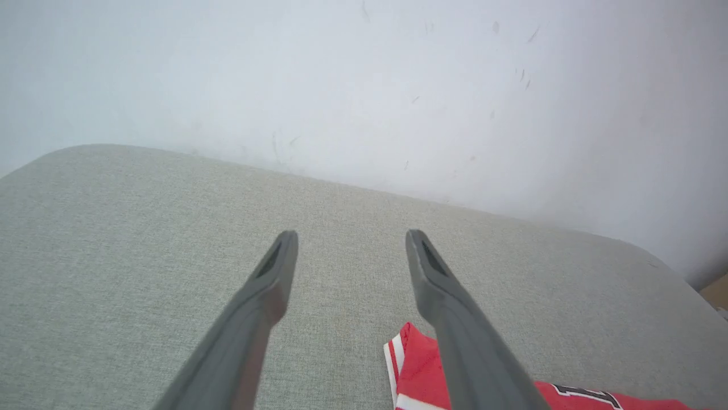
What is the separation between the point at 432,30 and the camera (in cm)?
43.1

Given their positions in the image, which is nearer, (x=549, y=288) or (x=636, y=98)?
(x=549, y=288)

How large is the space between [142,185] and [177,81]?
9.61 inches

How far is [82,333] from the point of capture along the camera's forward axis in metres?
0.188

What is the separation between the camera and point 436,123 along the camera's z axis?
1.709 ft

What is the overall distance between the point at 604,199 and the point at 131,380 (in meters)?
0.843

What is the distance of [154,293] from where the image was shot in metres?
0.224

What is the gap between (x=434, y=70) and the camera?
1.531 feet

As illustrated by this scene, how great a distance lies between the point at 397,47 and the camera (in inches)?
17.56

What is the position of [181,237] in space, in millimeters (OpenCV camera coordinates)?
(-180, 40, 278)

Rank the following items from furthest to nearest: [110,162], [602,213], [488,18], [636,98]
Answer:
[602,213] > [636,98] > [488,18] > [110,162]

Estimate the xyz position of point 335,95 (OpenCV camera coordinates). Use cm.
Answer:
(-4.7, -18.0, 49.4)

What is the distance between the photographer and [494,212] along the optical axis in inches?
25.48

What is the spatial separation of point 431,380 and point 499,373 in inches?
7.14

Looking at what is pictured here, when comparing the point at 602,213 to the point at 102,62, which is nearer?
the point at 102,62

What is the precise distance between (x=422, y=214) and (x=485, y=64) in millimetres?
278

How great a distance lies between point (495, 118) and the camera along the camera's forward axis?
51.4 centimetres

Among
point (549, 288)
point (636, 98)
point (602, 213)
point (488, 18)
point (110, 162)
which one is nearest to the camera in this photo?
point (549, 288)

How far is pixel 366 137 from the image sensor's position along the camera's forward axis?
54.0cm

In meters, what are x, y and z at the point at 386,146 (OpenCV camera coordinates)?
(0.048, -0.100, 0.552)

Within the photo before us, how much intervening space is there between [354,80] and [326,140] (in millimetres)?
124

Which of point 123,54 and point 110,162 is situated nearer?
point 110,162

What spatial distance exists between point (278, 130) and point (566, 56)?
1.682 ft
